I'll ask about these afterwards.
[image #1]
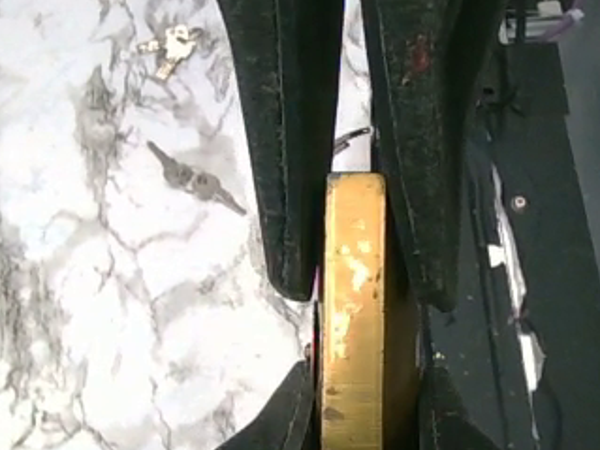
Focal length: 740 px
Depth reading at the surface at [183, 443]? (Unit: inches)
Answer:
Approximately 18.8 inches
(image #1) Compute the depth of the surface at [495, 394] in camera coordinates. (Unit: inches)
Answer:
Approximately 18.4 inches
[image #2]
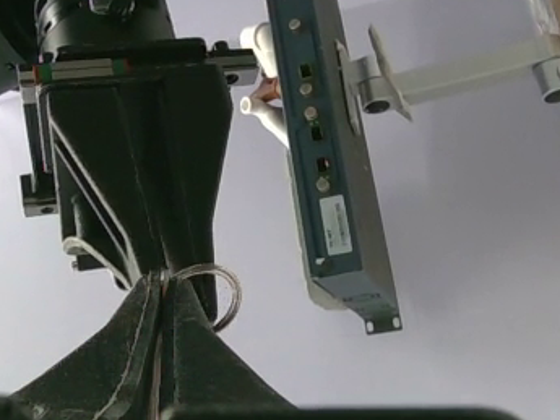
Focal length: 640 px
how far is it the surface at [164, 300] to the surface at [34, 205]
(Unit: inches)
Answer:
Approximately 6.1 inches
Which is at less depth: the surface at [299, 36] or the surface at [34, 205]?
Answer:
The surface at [34, 205]
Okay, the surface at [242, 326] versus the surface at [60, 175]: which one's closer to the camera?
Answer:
The surface at [60, 175]
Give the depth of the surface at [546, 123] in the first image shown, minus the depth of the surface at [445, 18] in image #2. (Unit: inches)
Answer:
-18.9 inches
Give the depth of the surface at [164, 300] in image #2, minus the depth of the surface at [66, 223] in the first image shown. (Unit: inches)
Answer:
-16.8 inches
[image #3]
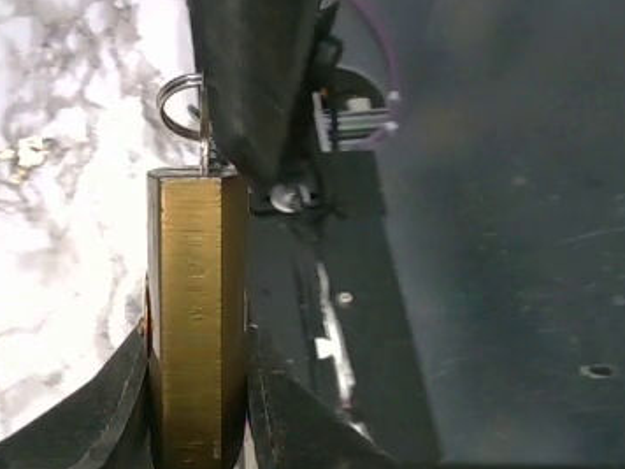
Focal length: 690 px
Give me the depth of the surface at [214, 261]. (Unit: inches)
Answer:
Approximately 3.6 inches
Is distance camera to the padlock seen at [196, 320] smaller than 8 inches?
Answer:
Yes
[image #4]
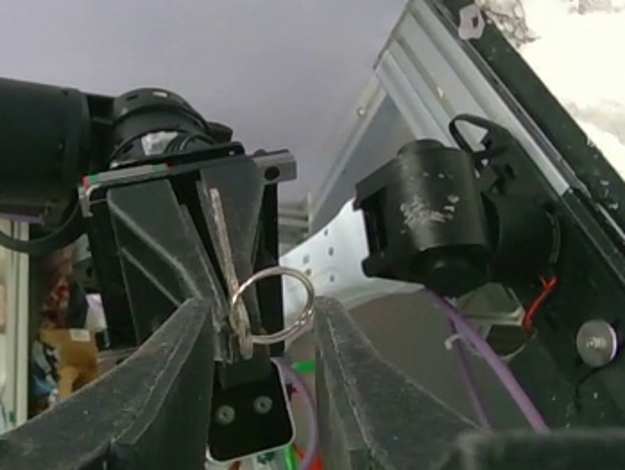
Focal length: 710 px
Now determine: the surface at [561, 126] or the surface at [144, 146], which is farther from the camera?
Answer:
The surface at [561, 126]
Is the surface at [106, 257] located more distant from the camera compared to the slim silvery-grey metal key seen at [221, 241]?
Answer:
Yes
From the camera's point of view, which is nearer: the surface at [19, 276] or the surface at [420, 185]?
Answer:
The surface at [420, 185]
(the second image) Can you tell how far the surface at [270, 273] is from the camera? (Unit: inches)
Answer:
Approximately 34.2 inches
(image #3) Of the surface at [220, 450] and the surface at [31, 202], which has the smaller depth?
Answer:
The surface at [220, 450]
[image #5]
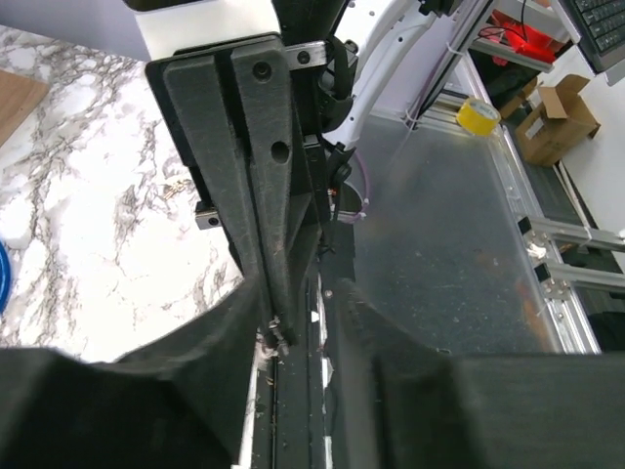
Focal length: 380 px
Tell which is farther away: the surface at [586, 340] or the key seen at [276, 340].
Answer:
The surface at [586, 340]
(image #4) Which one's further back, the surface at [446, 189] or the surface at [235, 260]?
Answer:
The surface at [446, 189]
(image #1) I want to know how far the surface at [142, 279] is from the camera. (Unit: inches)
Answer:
Approximately 20.7 inches
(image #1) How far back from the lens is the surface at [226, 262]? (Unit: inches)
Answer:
Approximately 20.7 inches
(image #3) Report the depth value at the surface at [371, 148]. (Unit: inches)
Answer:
Approximately 24.2 inches
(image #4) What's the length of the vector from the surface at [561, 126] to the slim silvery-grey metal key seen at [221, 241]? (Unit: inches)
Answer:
Approximately 14.7 inches
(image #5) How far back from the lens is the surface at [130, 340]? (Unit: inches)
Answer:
Approximately 18.1 inches
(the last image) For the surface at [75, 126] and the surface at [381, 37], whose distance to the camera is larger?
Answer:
The surface at [75, 126]
